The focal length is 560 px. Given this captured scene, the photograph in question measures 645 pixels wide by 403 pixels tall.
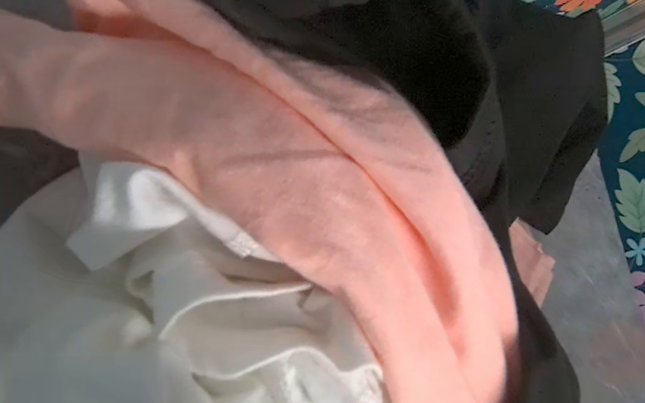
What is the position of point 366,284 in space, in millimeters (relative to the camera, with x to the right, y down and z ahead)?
(11, 20, 144)

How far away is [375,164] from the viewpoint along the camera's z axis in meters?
0.16

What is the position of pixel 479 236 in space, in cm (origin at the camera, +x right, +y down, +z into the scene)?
(5.1, 1.1, 17.7)

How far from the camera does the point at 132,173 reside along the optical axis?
0.15 m

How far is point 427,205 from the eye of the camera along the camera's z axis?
0.16 m

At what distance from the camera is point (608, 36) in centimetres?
67.9

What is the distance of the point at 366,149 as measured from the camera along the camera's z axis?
0.16 metres

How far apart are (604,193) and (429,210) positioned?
1.839 feet

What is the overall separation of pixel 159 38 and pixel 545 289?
0.39 meters

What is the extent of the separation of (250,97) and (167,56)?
0.03 meters

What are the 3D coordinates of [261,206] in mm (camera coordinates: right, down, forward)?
(-16, 2, 146)

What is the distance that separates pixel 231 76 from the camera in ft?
0.54

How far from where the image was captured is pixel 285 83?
16.1cm

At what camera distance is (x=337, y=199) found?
14.9cm

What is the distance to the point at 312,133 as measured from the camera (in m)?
0.16
